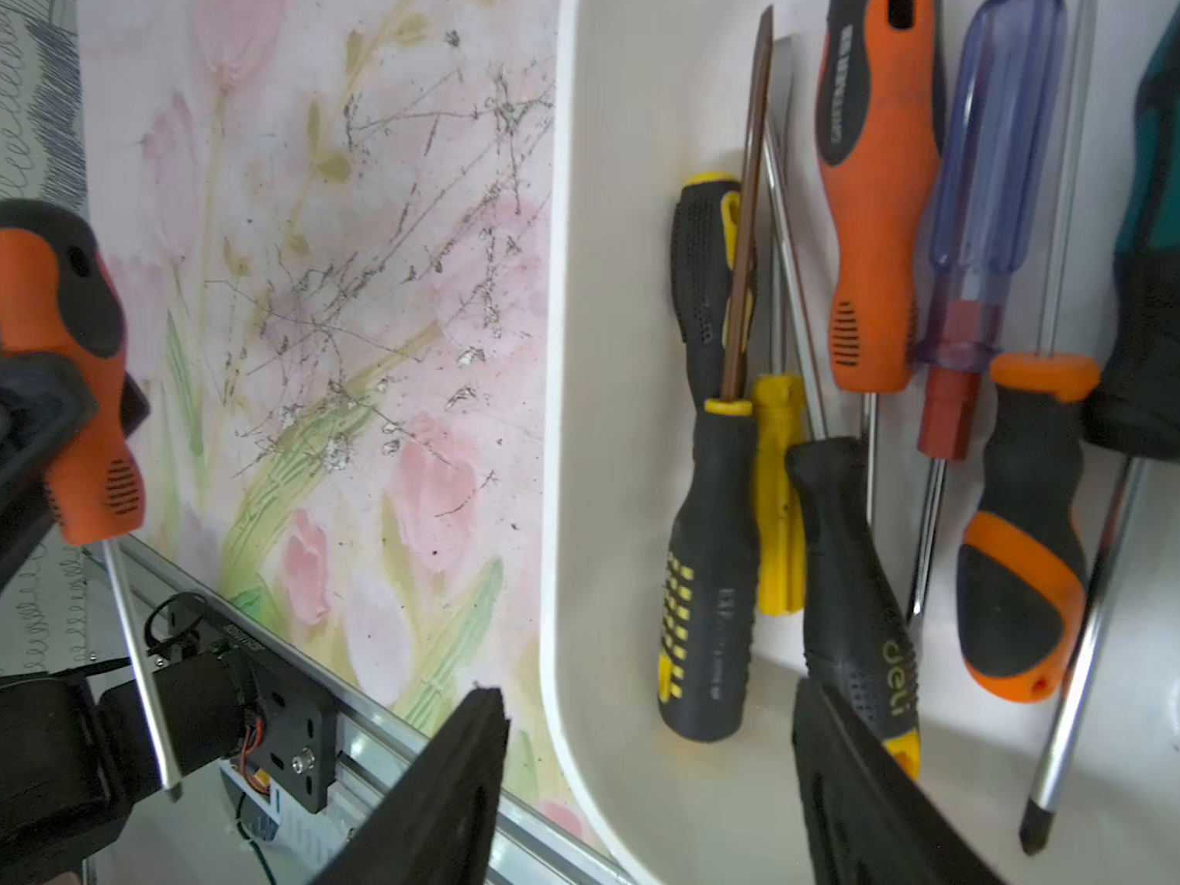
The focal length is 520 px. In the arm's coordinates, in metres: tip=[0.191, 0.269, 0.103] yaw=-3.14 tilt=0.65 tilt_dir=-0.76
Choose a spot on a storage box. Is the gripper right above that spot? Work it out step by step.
Storage box: at (590, 443)
Spot straight below the gripper: (751, 598)
Offset right in the picture ≈ -0.037 m
Offset up in the picture ≈ 0.042 m
Picture right, in the arm's axes = (cos(yaw), sin(yaw)) = (cos(-3.14), sin(-3.14)) = (-1.000, -0.002)
Picture up, in the arm's axes = (-sin(yaw), cos(yaw)) = (0.002, -1.000)
Move = offset right * picture right + offset up * picture up = -0.037 * (-1.000, -0.002) + 0.042 * (0.002, -1.000) = (0.037, -0.042) m
New position = tip + move = (0.191, 0.269) + (0.037, -0.042) = (0.228, 0.227) m
Length of the move = sqrt(0.037^2 + (-0.042)^2) = 0.056 m
Lined up (within 0.02 m)? 0.056 >= 0.02, so no
